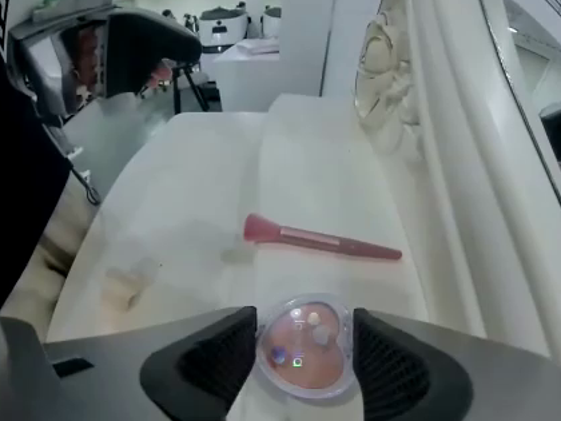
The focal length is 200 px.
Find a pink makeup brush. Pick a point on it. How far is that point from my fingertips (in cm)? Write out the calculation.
Where the fingertips would meet: pixel (293, 305), depth ≈ 10.7 cm
Pink makeup brush: pixel (322, 242), depth ≈ 14.2 cm
Forward = object depth - fingertip depth = 14.2 - 10.7 = 3.5 cm
Right of the fingertips ≈ 1.9 cm
Down from the fingertips ≈ -3.0 cm
Straight-line distance = sqrt(forward^2 + right^2 + down^2) = sqrt(3.5^2 + 1.9^2 + (-3.0)^2) = 5.0 cm
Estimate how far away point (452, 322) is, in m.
0.090
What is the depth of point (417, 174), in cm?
14.4
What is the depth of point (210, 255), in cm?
22.9
